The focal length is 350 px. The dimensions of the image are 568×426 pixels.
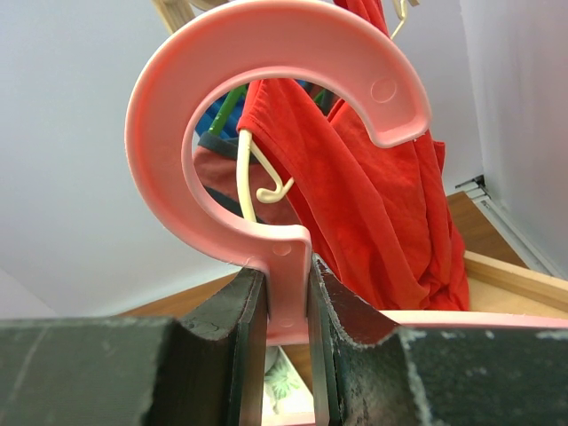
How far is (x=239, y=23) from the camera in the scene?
0.071m

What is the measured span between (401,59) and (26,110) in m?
0.844

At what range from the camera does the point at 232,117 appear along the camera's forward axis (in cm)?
40.1

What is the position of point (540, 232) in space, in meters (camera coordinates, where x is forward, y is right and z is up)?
(0.602, 0.436, -0.025)

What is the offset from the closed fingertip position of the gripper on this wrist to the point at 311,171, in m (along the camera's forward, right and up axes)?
(0.171, 0.020, 0.061)

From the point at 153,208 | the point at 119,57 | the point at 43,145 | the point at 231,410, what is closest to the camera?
the point at 231,410

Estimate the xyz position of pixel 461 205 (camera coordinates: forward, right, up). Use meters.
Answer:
(0.738, 0.362, 0.028)

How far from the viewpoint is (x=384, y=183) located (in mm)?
399

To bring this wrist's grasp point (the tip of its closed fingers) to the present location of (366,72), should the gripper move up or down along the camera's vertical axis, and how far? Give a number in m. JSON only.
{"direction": "up", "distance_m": 0.051}

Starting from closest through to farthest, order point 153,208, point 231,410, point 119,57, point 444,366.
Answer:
point 444,366, point 231,410, point 153,208, point 119,57

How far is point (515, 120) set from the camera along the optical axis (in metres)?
0.564

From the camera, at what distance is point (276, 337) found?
0.137 m

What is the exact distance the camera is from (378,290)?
43.2 cm

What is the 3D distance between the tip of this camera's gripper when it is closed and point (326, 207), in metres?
0.199

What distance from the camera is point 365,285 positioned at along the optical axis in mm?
407

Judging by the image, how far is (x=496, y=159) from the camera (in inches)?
27.20

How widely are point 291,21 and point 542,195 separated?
638 mm

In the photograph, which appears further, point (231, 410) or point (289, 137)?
point (289, 137)

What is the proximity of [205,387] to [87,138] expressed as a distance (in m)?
0.811

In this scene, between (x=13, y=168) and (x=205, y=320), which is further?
(x=13, y=168)

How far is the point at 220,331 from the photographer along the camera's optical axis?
6.9cm

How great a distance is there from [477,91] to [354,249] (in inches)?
19.45

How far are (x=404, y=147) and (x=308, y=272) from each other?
1.109 ft

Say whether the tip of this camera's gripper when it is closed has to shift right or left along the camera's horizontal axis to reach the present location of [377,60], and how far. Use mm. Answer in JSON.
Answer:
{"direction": "right", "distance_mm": 21}

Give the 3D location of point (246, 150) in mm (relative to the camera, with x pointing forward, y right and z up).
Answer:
(274, -35, 53)

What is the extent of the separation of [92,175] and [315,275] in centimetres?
80.3

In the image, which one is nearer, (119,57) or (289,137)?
(289,137)
